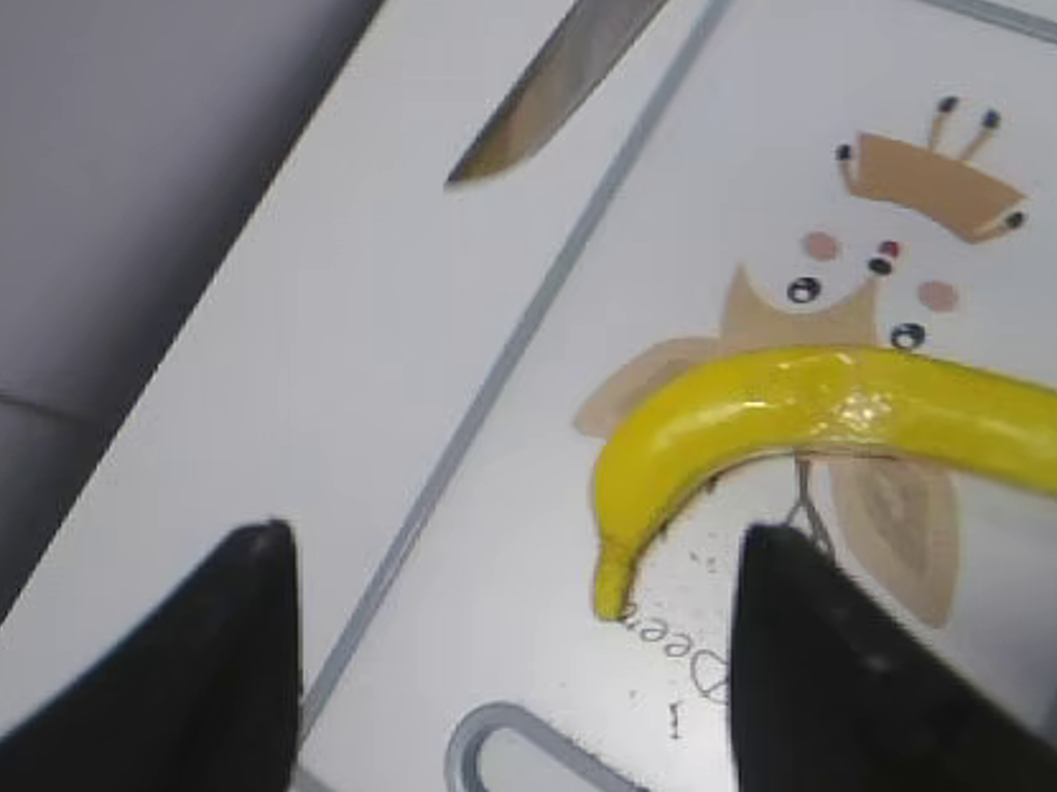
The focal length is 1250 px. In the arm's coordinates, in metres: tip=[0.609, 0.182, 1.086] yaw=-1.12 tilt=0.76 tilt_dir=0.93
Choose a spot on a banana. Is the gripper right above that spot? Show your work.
Banana: pixel (816, 398)
Where the gripper would land: (897, 665)
Gap right in the image ≈ -0.013 m
Gap up in the image ≈ 0.079 m
Image right, in the arm's axes = (cos(yaw), sin(yaw)) = (cos(-1.12), sin(-1.12)) = (0.436, -0.900)
Image up, in the arm's axes = (-sin(yaw), cos(yaw)) = (0.900, 0.436)
Move = gap right × image right + gap up × image up = -0.013 × (0.436, -0.900) + 0.079 × (0.900, 0.436) = (0.065, 0.046) m
Target = tip + move = (0.609, 0.182) + (0.065, 0.046) = (0.674, 0.228) m
Length of the move = √(0.065² + 0.046²) = 0.080 m
Lined up (within 0.02 m)? 0.080 ≥ 0.02, so no
